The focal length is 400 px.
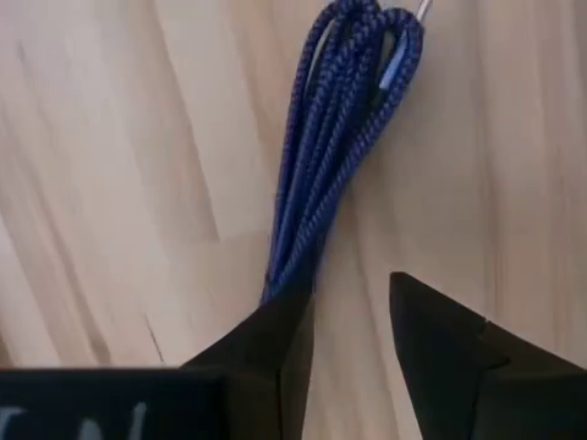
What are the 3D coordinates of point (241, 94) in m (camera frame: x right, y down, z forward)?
(-0.016, -0.038, 0.123)

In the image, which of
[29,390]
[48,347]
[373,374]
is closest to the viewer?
[29,390]

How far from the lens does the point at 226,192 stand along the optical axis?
0.13 m

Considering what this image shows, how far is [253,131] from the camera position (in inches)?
4.89

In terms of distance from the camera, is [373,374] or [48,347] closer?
[373,374]

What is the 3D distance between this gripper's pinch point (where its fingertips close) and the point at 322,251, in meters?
0.02

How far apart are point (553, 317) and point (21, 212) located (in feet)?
0.62

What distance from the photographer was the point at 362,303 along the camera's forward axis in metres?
0.13

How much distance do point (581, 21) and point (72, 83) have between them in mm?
153

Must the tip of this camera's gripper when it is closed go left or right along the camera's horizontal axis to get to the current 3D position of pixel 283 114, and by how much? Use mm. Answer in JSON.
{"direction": "left", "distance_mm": 20}

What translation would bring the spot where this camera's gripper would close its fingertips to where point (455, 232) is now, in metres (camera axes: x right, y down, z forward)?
(0.030, -0.016, 0.005)

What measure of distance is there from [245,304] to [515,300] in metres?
0.09

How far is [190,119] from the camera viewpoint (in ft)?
0.42

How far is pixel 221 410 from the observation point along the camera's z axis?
3.6 centimetres

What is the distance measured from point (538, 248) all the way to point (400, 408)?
0.07 m

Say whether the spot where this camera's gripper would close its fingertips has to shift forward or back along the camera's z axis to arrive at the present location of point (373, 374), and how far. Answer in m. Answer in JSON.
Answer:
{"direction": "forward", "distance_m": 0.024}

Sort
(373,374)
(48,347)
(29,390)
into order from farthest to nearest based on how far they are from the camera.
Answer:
(48,347) → (373,374) → (29,390)

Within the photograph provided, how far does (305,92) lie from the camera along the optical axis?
0.353 feet

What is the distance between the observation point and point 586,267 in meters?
0.10

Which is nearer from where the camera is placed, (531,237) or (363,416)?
(531,237)

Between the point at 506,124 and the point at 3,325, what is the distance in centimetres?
20.9

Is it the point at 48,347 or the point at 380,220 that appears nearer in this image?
the point at 380,220

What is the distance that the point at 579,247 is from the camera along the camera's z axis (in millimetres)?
105

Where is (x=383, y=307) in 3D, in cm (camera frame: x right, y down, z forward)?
(2.9, 2.8, 12.5)

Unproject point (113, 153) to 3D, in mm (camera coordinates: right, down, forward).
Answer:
(-62, -23, 141)

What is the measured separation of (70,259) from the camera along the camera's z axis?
0.517 feet

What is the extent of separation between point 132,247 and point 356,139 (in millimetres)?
92
